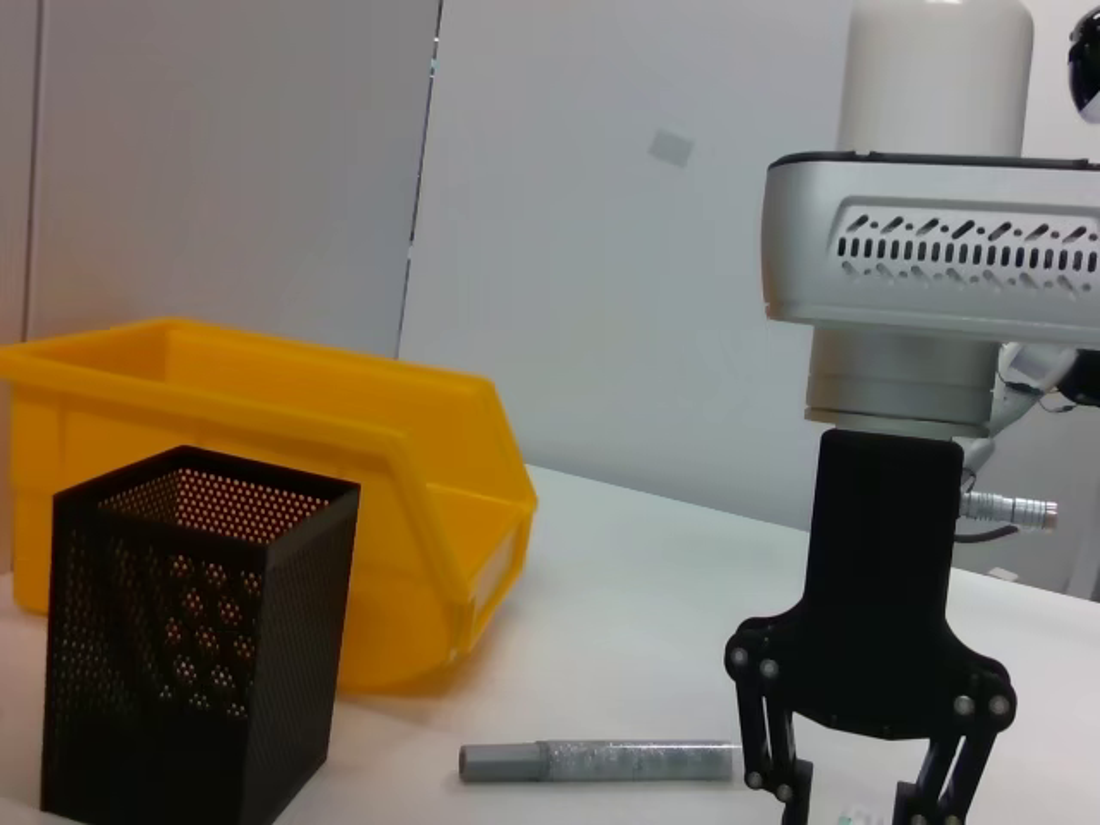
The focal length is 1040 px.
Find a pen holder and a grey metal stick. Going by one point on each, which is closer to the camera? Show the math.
Pen holder: pixel (189, 653), depth ≈ 32.5 cm
Grey metal stick: pixel (600, 760), depth ≈ 41.6 cm
Compare the depths: 32.5 < 41.6
Closer to the camera: pen holder
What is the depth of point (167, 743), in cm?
33.4
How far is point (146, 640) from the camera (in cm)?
32.8
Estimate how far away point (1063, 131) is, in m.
2.19
